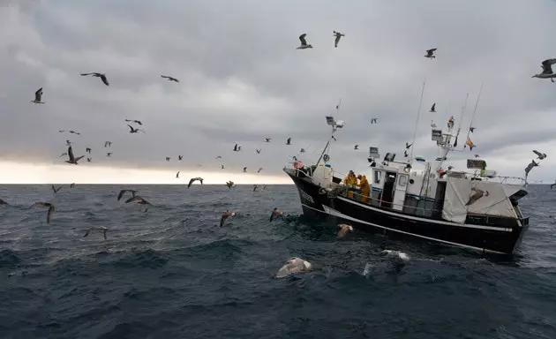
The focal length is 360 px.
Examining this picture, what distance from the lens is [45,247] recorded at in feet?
64.8

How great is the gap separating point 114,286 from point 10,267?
6191mm

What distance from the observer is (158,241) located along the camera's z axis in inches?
858

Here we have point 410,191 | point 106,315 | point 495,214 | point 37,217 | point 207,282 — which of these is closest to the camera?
point 106,315

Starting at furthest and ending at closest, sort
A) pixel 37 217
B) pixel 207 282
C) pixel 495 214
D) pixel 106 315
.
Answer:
pixel 37 217 → pixel 495 214 → pixel 207 282 → pixel 106 315

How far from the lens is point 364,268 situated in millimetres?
15641

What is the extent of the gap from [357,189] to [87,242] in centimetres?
1815

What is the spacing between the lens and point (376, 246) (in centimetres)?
2042

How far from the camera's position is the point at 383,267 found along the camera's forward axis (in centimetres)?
1592

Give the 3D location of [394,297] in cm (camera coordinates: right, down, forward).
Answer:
(414, 451, 1264)

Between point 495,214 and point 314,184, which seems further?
point 314,184

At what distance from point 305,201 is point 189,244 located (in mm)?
12348

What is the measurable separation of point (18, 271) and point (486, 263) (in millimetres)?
21875

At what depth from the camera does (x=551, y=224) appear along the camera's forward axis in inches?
1423

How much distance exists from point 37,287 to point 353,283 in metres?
11.8

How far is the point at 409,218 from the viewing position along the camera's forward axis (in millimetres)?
22297

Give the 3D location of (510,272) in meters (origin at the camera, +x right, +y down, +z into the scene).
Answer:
(10.97, 4.85, 16.86)

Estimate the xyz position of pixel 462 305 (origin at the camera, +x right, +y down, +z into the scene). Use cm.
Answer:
(635, 469, 1228)

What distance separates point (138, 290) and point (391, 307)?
8842 mm

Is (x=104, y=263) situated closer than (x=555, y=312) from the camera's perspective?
No

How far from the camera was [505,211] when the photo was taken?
2023cm

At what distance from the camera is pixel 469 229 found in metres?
20.8
